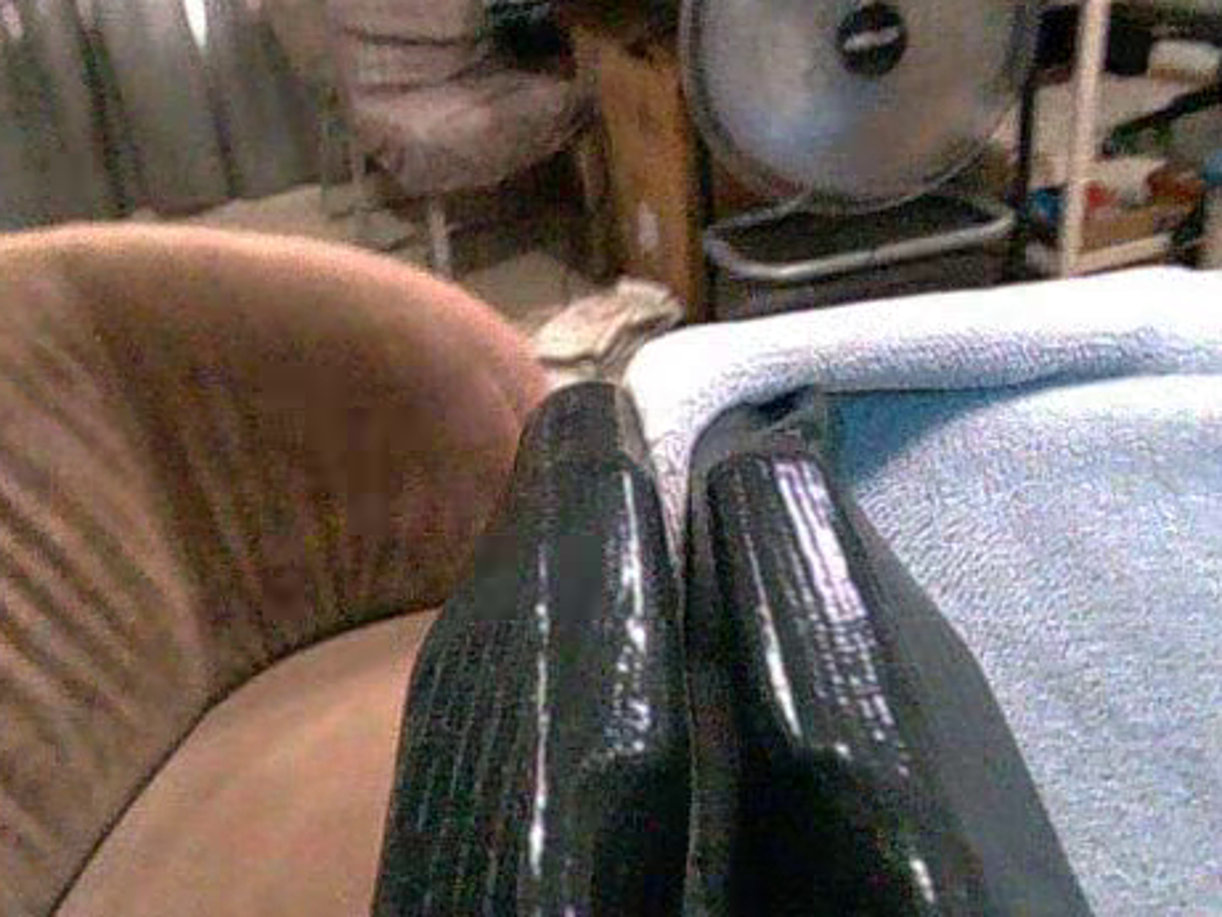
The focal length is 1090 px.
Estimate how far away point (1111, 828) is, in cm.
9.0
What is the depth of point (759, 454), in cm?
8.0
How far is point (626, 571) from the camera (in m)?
0.07
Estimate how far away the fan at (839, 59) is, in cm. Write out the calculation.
Actual size ≈ 43.7 cm
Edge pixels: (684, 80), (1034, 35)
Size in pixels = √((1034 − 684)² + (80 − 35)²) = 353 px
Distance from the camera = focal length × actual size / size in pixels = 1090 × 43.7 / 353 = 134.9 cm
